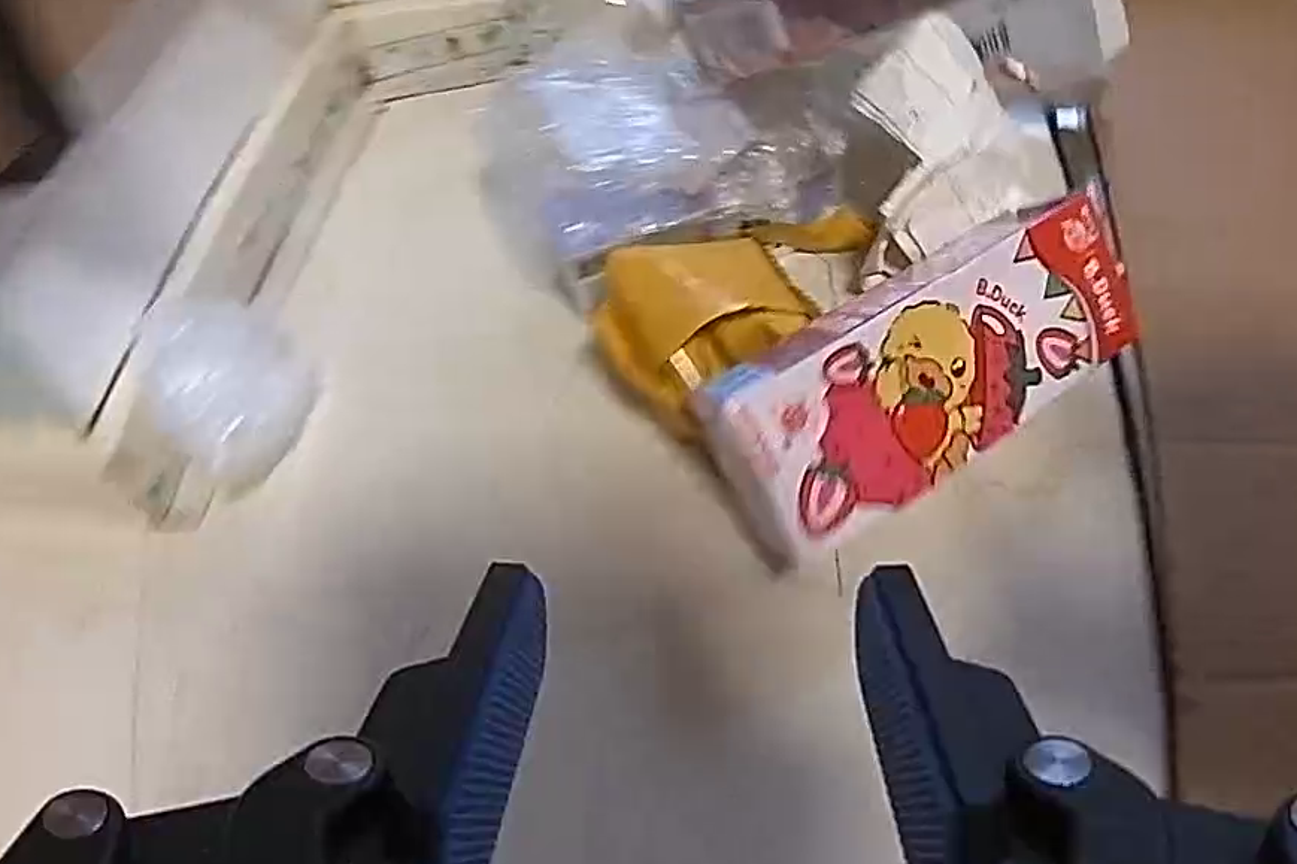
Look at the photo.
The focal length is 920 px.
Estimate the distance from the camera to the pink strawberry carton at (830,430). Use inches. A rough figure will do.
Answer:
10 inches
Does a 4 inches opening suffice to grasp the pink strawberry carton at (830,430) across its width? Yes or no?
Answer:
yes
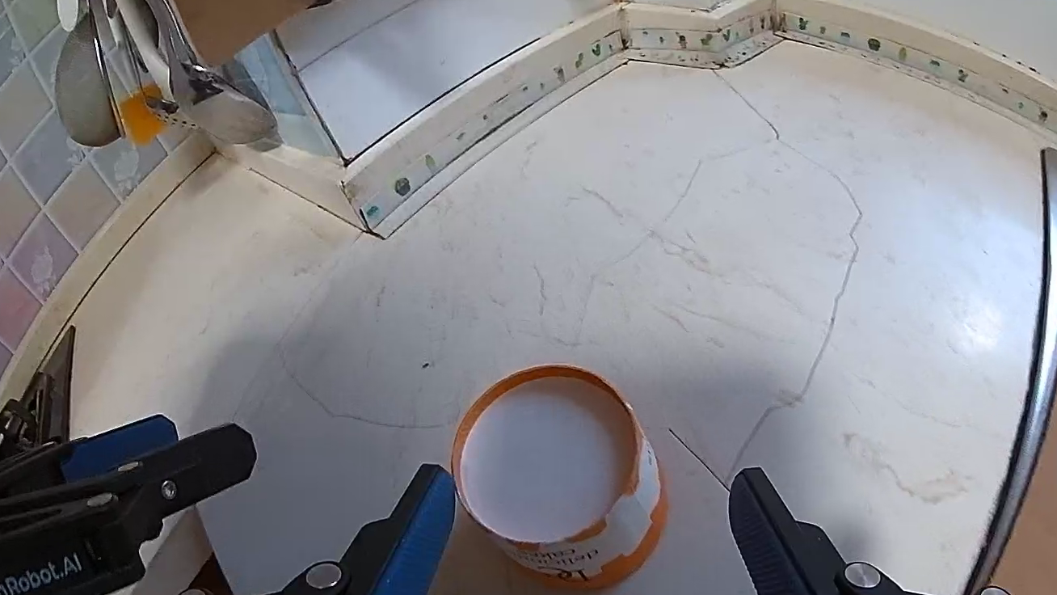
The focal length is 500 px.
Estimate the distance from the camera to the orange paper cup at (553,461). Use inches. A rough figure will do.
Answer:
5 inches
